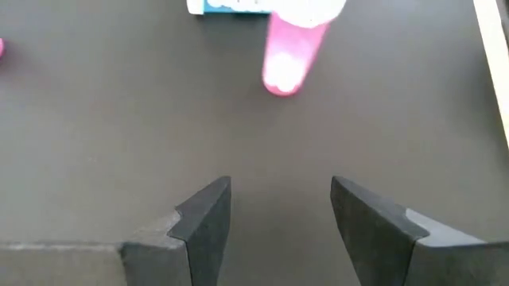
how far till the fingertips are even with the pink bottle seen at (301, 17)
Estimated 0.5 centimetres.
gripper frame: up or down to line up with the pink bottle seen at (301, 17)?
Shift up.
